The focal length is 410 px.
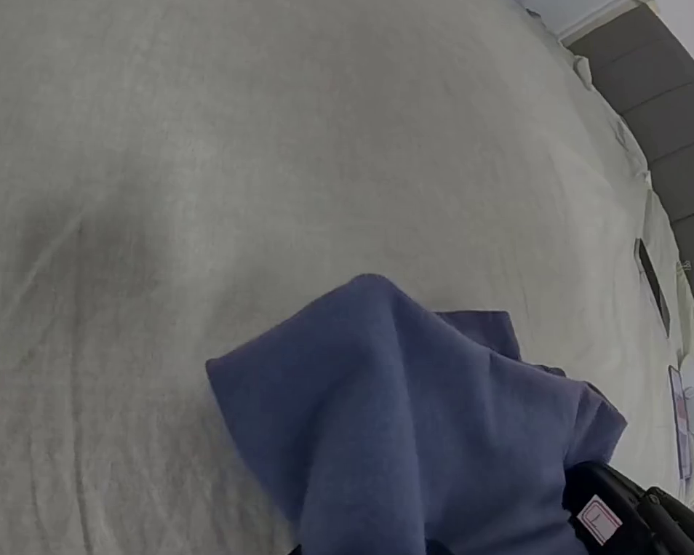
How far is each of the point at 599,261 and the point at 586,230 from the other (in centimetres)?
3.4

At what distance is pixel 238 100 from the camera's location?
0.526ft

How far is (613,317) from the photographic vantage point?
34.9 centimetres

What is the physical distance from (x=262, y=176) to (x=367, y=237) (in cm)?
5.1

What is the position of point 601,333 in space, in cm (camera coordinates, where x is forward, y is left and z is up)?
(31.3, -22.2, -4.0)

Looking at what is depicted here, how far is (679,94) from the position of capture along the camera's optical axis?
69.3 cm

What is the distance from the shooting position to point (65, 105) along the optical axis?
4.49 inches

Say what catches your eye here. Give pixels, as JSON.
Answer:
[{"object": "shirt", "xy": [366, 427]}]

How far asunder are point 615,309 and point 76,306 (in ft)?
1.423

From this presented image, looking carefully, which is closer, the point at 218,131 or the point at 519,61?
the point at 218,131

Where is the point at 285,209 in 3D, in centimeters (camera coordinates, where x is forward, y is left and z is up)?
(15.5, 2.3, 2.6)

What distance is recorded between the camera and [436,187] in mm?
224

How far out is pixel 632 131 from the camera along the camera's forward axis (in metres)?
0.778

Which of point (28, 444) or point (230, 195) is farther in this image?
point (230, 195)

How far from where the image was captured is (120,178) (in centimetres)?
11.9

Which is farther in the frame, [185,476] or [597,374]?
[597,374]

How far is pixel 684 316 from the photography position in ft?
1.910
